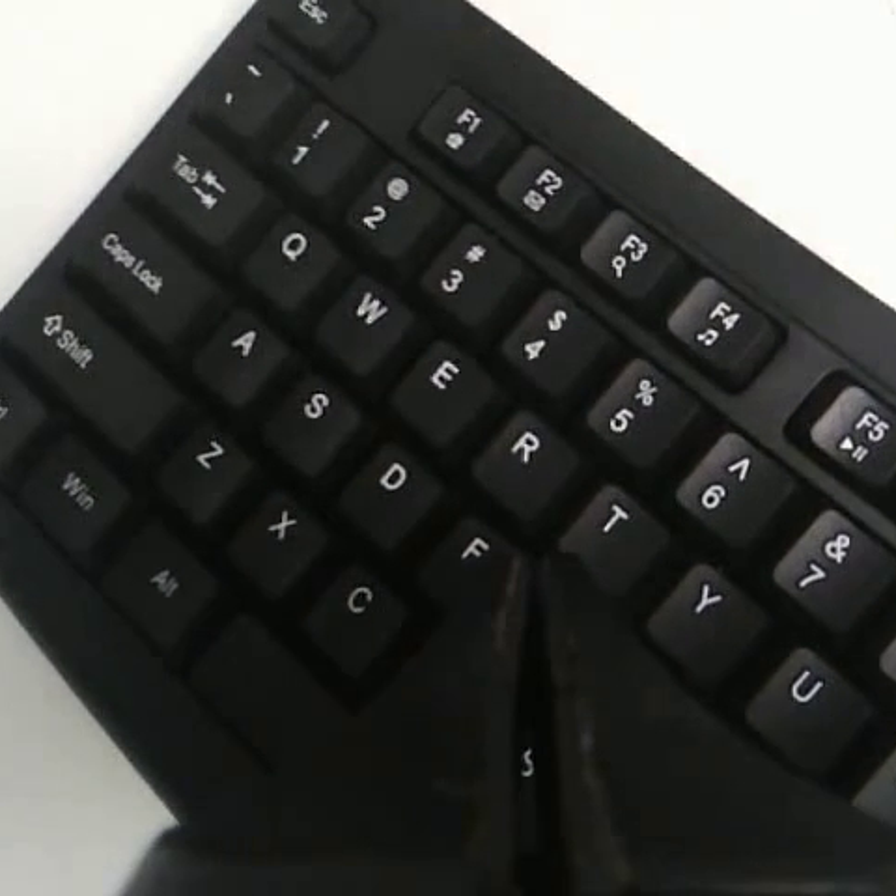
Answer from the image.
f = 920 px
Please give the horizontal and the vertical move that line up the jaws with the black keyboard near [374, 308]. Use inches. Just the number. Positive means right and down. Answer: -1.0, -1.3
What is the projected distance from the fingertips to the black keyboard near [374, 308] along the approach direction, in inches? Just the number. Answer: 2.3
